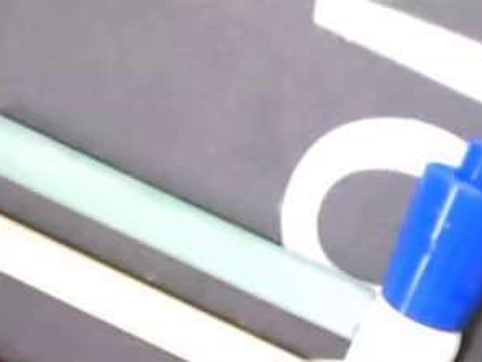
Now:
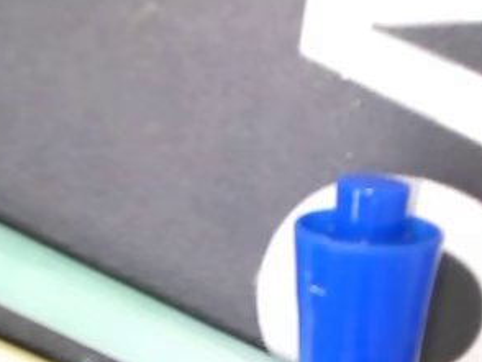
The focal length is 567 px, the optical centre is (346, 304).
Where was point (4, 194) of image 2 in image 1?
[94, 139]
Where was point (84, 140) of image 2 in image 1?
[154, 95]
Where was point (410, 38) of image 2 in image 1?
[398, 7]
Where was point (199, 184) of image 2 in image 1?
[238, 128]
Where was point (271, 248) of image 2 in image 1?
[293, 177]
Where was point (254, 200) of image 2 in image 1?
[280, 141]
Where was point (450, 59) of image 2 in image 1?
[429, 22]
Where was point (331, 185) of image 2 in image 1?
[340, 127]
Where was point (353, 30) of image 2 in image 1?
[354, 2]
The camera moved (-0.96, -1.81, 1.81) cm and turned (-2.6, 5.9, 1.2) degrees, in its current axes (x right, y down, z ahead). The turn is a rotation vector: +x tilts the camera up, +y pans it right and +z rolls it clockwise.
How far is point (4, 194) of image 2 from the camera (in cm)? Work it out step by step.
Same point in image 1: (94, 139)
Lens distortion: small
Without the rotation = (94, 139) rotated by (2.6, -5.9, -1.2) degrees = (12, 107)
Disparity in y = 107 − 194 = -87 px
Pixels from centre = 107 − 304 = -197 px
Depth = (focal length × move down − pixels from centre × move ahead) / disparity = (567 × (-1.81) − (-197) × 1.81) / (-87) = (-1026.27 − (-356.57)) / (-87) = -669.7 / (-87) = 7.7 cm
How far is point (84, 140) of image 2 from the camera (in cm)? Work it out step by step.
Same point in image 1: (154, 95)
Lens distortion: small
Without the rotation = (154, 95) rotated by (2.6, -5.9, -1.2) degrees = (77, 61)
Disparity in y = 61 − 140 = -79 px
Pixels from centre = 61 − 304 = -243 px
Depth = (focal length × move down − pixels from centre × move ahead) / disparity = (567 × (-1.81) − (-243) × 1.81) / (-79) = (-1026.27 − (-439.83)) / (-79) = -586.44 / (-79) = 7.4 cm
